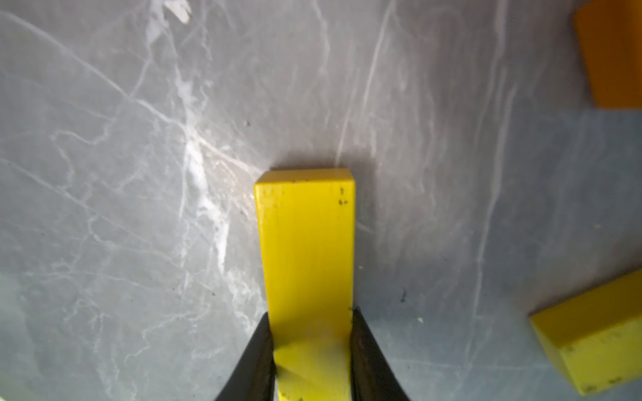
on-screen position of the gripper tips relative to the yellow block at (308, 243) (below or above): Below.
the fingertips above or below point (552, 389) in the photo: Above.
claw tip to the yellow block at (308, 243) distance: 0.045 meters.
